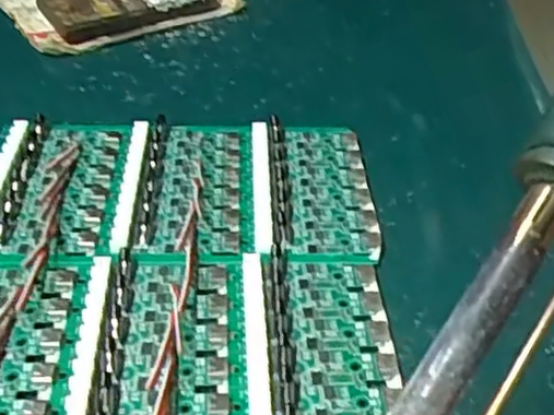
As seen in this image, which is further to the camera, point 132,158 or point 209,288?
point 132,158

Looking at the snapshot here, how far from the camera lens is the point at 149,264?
0.30m

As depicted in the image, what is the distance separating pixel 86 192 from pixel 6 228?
0.135 ft

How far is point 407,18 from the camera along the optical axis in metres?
0.51

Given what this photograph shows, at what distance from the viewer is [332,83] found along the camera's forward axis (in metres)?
0.44

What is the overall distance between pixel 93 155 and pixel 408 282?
0.17 metres

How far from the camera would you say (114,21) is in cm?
45.8

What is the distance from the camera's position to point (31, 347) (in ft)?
0.88

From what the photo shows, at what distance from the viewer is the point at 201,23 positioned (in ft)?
1.59

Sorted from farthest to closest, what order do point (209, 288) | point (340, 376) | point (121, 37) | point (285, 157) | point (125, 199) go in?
point (121, 37) > point (285, 157) > point (125, 199) > point (209, 288) > point (340, 376)

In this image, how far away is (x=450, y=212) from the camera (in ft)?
1.11

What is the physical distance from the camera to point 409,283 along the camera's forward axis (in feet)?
1.00

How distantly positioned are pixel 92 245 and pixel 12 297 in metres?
0.04

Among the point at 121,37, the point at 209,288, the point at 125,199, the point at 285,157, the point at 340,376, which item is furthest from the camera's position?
the point at 121,37

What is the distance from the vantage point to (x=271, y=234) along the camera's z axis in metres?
0.32

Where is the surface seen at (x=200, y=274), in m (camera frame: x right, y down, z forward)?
(-0.033, 0.029, 0.300)

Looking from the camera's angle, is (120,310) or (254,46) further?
(254,46)

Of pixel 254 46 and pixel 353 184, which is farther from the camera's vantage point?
pixel 254 46

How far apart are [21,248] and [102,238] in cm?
3.5

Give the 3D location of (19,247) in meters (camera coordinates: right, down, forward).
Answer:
(-0.113, 0.018, 0.308)

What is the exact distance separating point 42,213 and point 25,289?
47 mm

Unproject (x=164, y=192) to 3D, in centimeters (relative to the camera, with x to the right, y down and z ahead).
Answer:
(-5.4, -0.7, 33.9)

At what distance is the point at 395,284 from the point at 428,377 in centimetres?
12.7
